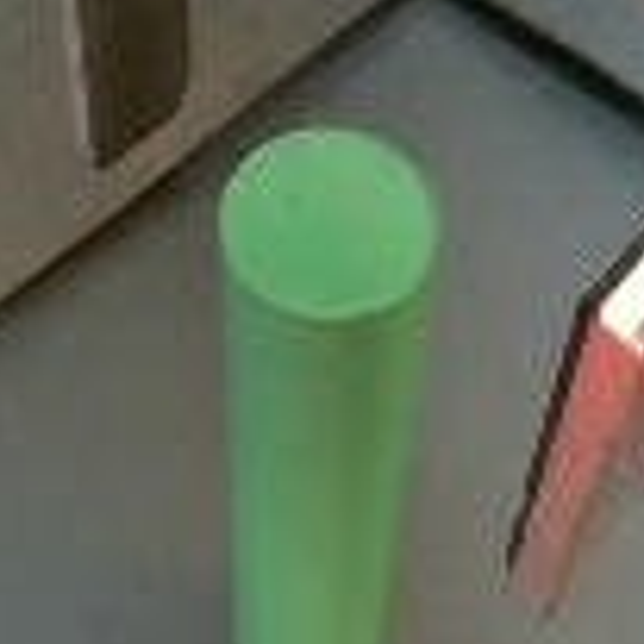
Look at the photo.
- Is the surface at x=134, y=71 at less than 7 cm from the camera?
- no
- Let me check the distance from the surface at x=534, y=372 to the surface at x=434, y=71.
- approximately 10.7 cm
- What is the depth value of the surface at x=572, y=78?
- approximately 34.9 cm
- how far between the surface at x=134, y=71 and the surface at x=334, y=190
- approximately 3.3 cm
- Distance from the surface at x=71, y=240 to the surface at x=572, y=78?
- approximately 17.5 cm
